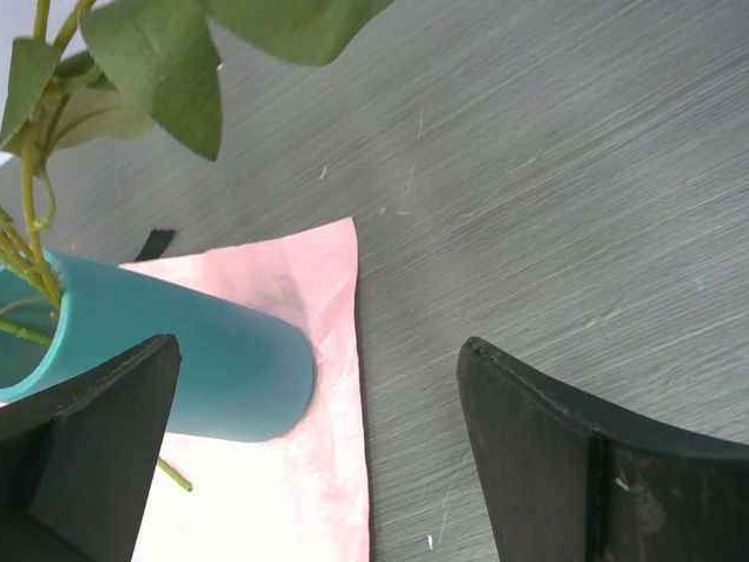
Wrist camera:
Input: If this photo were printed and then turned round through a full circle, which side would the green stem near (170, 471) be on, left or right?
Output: left
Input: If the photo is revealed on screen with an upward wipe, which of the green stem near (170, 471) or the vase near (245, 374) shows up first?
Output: the green stem
